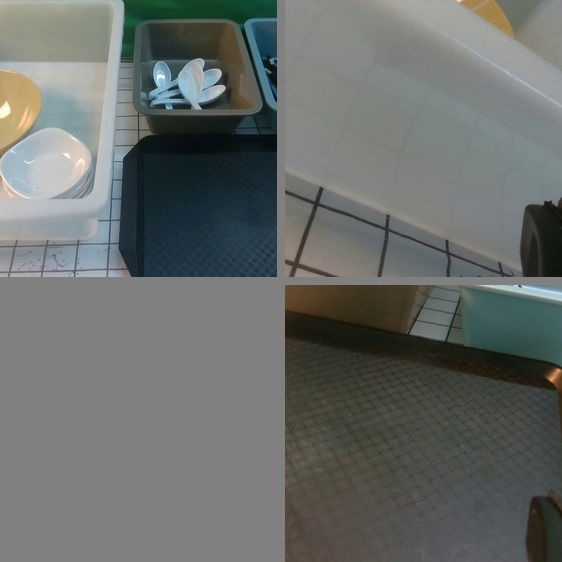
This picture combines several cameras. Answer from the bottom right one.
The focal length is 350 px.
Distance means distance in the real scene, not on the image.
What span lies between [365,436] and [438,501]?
3.19 inches

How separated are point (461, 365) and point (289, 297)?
19.9 cm

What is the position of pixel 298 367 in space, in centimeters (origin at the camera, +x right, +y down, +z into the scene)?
(-11.8, -5.3, 33.5)

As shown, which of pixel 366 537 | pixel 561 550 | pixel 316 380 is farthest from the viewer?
pixel 316 380

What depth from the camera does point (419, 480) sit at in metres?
0.249

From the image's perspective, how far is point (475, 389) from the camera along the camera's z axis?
33.4cm

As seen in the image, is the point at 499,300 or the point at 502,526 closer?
the point at 502,526

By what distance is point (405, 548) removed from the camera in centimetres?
21.2

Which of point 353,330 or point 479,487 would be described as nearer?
point 479,487

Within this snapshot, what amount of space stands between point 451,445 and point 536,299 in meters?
0.161

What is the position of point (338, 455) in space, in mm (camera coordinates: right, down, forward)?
(-63, 24, 260)

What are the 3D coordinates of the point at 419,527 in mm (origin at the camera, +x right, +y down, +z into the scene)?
(-2, 67, 222)

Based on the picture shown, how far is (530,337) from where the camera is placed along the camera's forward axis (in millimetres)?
361

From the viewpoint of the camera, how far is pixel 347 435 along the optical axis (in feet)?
0.903

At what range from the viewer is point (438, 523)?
0.740 feet

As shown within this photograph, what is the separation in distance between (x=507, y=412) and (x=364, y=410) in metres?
0.128

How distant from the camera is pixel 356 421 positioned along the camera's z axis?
0.943 ft

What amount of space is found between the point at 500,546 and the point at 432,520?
4.5 cm

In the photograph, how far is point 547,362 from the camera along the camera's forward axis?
1.197ft

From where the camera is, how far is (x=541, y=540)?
0.099m

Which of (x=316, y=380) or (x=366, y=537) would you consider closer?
(x=366, y=537)

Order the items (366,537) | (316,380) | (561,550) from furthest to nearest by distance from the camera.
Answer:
(316,380), (366,537), (561,550)

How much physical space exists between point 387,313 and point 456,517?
0.236 metres
